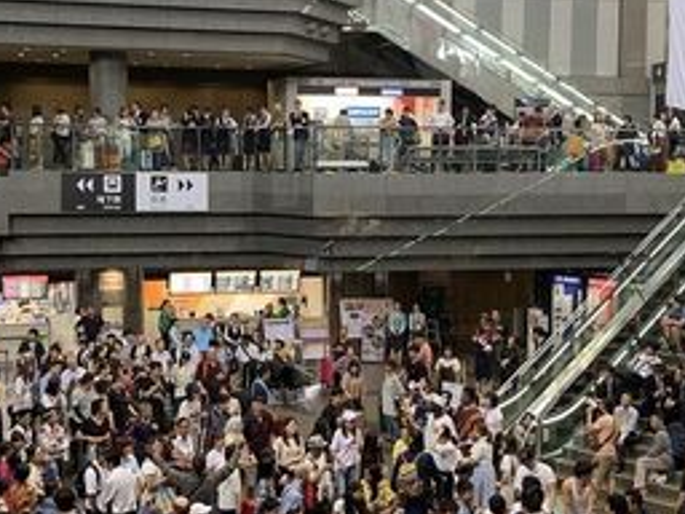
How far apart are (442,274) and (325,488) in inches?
625

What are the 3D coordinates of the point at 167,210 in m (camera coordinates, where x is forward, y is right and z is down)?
(24.10, -3.13, -0.84)

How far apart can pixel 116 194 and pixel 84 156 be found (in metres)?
0.87

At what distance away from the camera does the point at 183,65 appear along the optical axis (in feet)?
101

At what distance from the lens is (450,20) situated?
27367mm

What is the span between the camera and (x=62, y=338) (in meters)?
24.2

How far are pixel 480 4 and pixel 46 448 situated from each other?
74.0ft

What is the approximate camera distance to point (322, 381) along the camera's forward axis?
21463mm

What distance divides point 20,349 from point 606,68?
19.4 meters

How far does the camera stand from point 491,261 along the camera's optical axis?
24878 mm

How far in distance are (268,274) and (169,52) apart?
4757 mm

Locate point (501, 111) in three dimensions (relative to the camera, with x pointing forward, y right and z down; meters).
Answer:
(27.01, 3.17, -2.91)

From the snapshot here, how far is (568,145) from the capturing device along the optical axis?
24.9 meters

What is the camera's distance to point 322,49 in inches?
1077

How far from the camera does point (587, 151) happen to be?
24982mm

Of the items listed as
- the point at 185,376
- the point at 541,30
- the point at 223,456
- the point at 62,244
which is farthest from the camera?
the point at 541,30

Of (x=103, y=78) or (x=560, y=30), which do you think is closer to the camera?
(x=103, y=78)

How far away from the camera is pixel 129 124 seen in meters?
24.1

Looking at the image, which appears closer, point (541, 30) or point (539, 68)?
point (539, 68)

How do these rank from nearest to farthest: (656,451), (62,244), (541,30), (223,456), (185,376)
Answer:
(223,456) → (656,451) → (185,376) → (62,244) → (541,30)

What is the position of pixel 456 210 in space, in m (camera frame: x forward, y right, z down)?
(24.26, 2.03, -0.84)

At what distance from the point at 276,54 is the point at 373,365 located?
6.46m

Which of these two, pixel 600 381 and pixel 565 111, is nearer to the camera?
pixel 600 381
